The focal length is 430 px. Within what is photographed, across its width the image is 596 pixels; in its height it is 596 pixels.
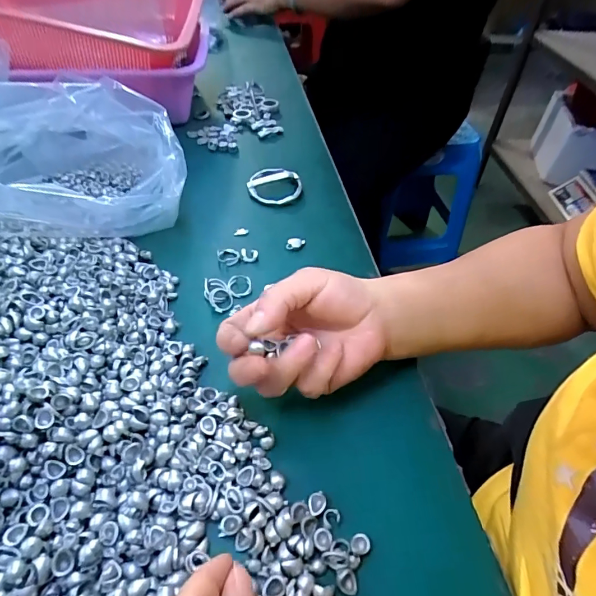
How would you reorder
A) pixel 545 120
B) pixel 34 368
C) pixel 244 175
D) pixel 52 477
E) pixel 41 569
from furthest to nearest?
pixel 545 120 → pixel 244 175 → pixel 34 368 → pixel 52 477 → pixel 41 569

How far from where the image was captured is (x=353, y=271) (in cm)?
39.7

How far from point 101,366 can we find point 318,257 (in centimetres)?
21.1

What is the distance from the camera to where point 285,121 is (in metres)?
0.579

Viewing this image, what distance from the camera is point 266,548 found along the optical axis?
238 millimetres

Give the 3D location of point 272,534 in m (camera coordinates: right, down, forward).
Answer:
(-0.014, 0.132, 0.241)

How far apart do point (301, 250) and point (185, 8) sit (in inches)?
20.56

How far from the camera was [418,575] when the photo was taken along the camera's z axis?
0.236m

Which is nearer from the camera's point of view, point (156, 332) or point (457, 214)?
point (156, 332)

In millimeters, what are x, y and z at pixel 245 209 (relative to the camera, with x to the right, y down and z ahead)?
(-56, -95, 461)

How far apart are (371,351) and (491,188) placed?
1.392 m

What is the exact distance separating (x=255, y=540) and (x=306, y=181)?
38.5 cm

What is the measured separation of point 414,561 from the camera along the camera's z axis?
241 millimetres

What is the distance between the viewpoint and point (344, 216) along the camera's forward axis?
0.462 metres

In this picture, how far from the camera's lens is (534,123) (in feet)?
5.502

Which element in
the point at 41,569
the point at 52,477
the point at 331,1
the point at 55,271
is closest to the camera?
the point at 41,569

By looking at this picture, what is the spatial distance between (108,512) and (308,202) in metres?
0.349

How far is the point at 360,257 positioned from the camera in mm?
408

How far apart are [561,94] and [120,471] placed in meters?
1.542

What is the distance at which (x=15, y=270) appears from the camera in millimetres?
320

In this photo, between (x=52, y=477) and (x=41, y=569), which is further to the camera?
(x=52, y=477)

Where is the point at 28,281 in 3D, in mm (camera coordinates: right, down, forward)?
(-201, -12, 318)

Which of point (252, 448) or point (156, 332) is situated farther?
point (156, 332)
